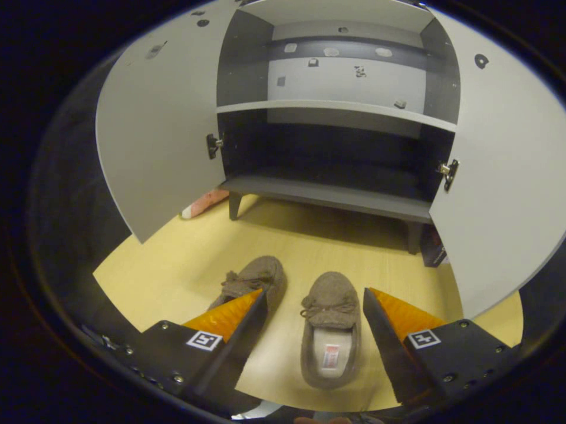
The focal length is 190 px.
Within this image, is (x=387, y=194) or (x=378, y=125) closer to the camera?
(x=387, y=194)

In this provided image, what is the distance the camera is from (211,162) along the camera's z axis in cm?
37.4

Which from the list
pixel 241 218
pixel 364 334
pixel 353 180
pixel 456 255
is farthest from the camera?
pixel 241 218

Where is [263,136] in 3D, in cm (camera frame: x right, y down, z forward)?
(-6.7, -26.6, 55.0)

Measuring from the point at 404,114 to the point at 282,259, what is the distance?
0.364m

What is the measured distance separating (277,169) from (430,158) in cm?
37.9

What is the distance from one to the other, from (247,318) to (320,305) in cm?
16.5

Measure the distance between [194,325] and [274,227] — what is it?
36.5 centimetres

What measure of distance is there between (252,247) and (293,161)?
29.8 cm

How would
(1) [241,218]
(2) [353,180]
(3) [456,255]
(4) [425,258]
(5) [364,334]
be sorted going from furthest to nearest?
(1) [241,218] → (2) [353,180] → (4) [425,258] → (5) [364,334] → (3) [456,255]

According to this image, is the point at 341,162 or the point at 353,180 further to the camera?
the point at 341,162

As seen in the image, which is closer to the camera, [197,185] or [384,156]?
[197,185]

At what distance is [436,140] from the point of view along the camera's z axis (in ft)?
0.917

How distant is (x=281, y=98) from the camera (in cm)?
50.9

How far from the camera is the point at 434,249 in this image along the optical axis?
27.5cm

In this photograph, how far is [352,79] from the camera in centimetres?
39.5

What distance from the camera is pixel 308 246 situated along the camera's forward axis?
386 millimetres

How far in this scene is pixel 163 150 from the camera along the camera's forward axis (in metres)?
0.253

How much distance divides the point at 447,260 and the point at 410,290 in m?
0.135

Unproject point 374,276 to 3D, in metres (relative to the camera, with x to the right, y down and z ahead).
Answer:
(0.167, 0.138, 0.303)

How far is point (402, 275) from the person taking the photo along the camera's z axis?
293 millimetres

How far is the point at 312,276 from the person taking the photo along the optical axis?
32.1cm

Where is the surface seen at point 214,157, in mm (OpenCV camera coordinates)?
(-153, -132, 378)
